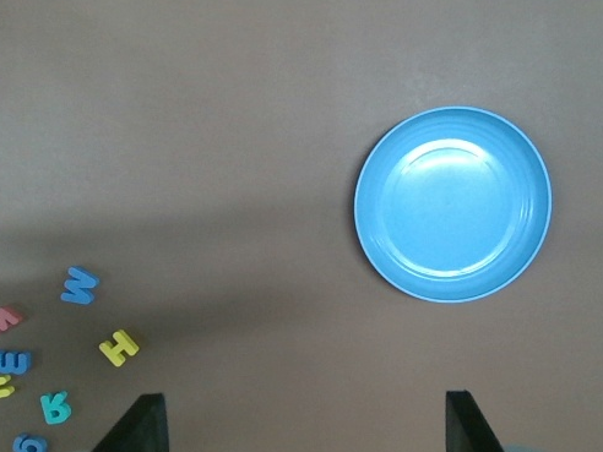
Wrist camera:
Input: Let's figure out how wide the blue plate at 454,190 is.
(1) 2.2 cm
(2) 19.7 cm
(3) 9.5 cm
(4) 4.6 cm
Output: 2
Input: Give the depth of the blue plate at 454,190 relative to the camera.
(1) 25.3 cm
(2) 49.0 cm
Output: 2
